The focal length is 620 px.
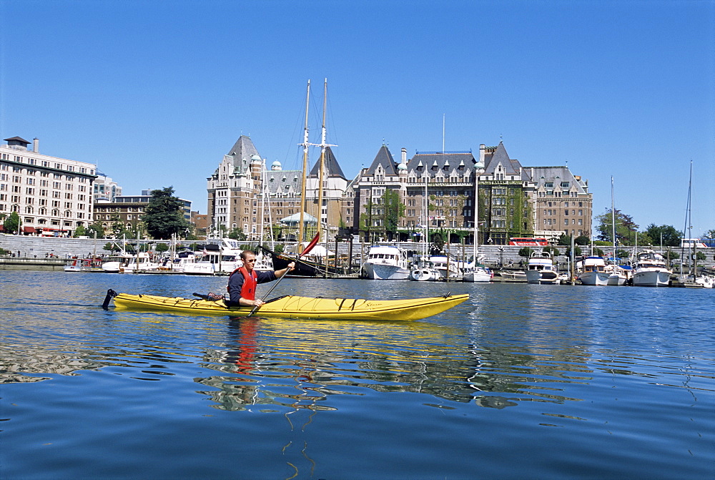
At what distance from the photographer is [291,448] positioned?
6.23m

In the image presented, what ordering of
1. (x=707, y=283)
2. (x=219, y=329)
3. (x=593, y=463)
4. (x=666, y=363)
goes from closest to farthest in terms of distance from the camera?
(x=593, y=463), (x=666, y=363), (x=219, y=329), (x=707, y=283)

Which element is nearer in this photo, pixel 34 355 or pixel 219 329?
pixel 34 355

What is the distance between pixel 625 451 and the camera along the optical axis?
636cm

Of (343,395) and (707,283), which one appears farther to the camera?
(707,283)

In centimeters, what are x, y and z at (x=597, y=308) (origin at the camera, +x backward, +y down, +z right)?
(-2952, 325, 1137)

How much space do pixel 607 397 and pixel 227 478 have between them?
5.99m

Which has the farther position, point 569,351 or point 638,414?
point 569,351

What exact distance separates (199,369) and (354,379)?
2754 mm

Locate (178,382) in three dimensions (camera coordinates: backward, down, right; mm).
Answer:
(-9461, 2163, -2722)

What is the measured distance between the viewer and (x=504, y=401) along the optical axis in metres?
8.55

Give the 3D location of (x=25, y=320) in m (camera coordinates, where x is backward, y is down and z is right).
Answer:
(-18.00, 2.34, -9.60)

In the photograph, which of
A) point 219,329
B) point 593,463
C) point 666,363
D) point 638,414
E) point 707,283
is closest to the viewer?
point 593,463

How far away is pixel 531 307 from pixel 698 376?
17.9 meters

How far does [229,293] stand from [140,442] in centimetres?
1257

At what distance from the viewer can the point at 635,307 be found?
3081cm

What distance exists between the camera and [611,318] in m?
23.9

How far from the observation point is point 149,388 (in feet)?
29.5

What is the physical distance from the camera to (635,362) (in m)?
12.8

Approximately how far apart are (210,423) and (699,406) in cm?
656

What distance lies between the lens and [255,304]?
18.2m

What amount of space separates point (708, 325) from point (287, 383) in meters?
18.4

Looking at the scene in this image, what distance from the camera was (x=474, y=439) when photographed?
6.68m
